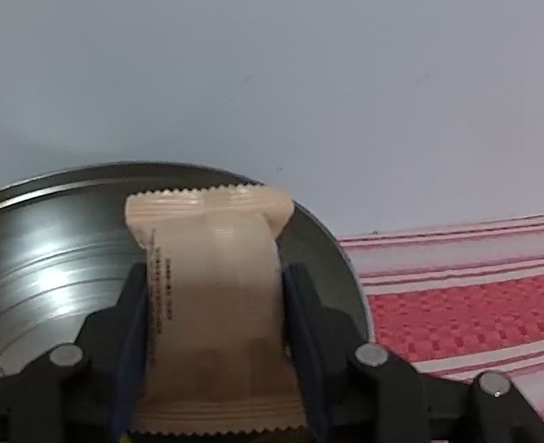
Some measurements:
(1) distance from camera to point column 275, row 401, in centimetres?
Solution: 10.2 centimetres.
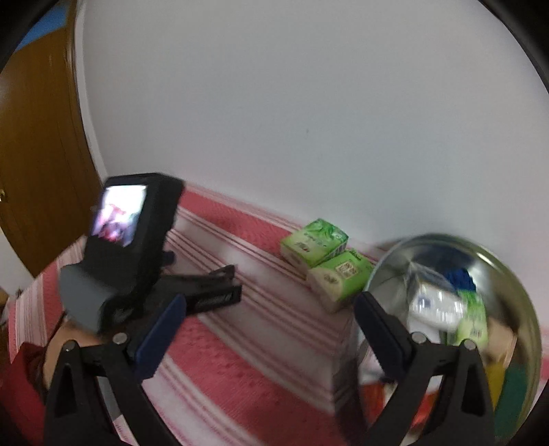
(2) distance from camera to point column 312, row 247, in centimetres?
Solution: 24.8 centimetres.
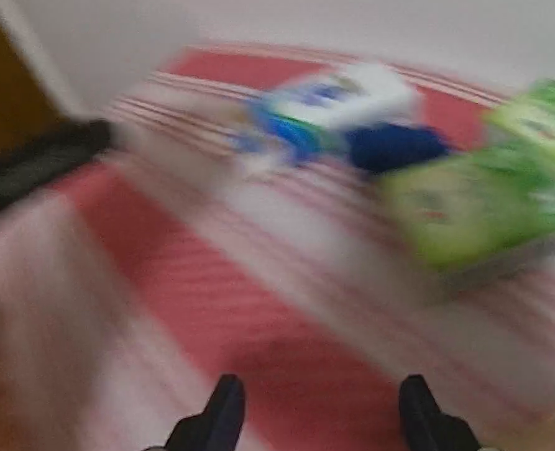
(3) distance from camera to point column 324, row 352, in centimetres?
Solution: 16.5 centimetres.
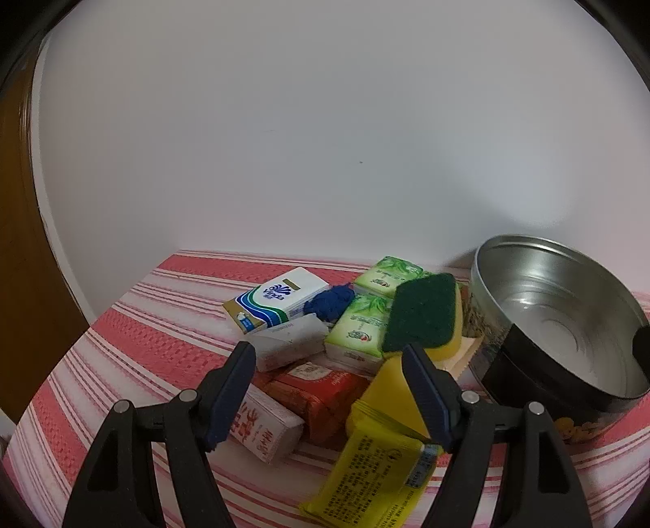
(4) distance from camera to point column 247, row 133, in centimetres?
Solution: 30.3 centimetres.
